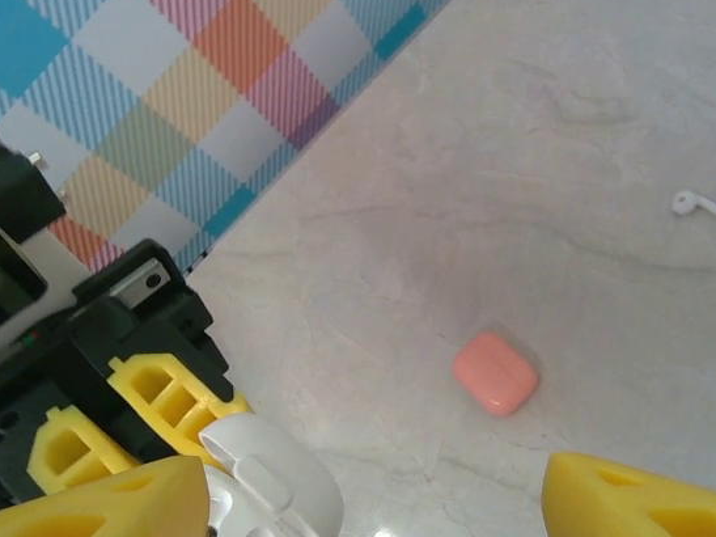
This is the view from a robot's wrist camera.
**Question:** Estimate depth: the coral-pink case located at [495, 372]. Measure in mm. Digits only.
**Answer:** 354

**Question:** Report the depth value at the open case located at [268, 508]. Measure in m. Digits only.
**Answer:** 0.127

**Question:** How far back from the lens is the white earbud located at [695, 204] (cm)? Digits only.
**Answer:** 34.8

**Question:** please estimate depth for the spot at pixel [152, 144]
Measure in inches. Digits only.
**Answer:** 25.5

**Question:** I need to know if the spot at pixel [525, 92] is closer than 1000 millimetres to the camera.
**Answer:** Yes.

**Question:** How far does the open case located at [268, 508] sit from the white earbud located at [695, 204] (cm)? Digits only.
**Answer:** 35.3

